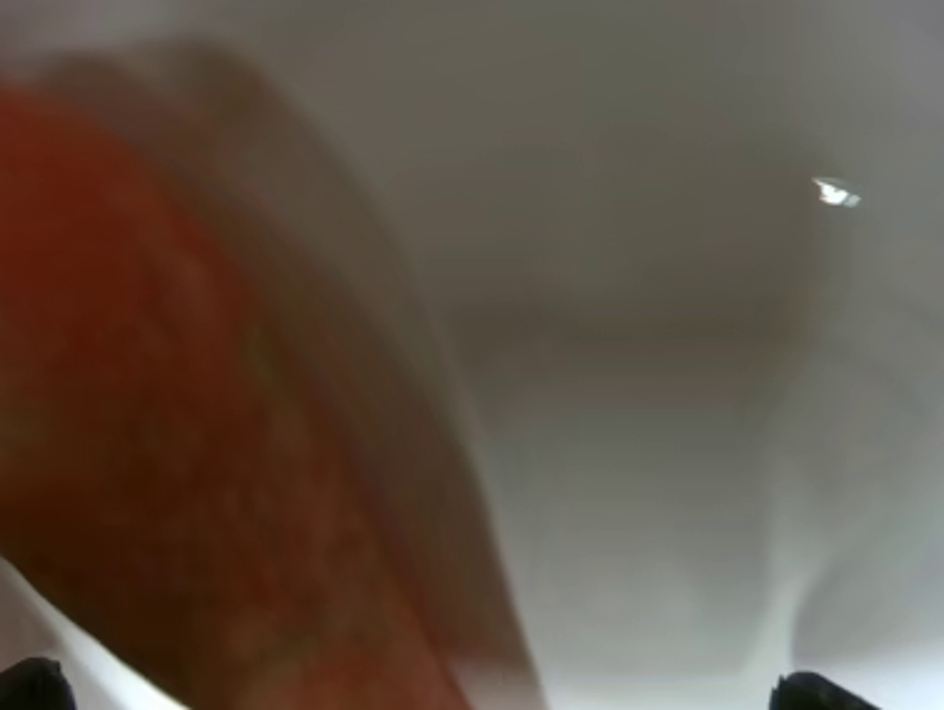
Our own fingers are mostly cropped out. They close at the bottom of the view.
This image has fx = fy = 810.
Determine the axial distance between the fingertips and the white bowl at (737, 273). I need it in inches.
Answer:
Around 0.3 inches
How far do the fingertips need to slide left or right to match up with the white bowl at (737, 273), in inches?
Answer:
1.3 inches to the right
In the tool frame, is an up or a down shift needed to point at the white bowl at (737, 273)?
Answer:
Up
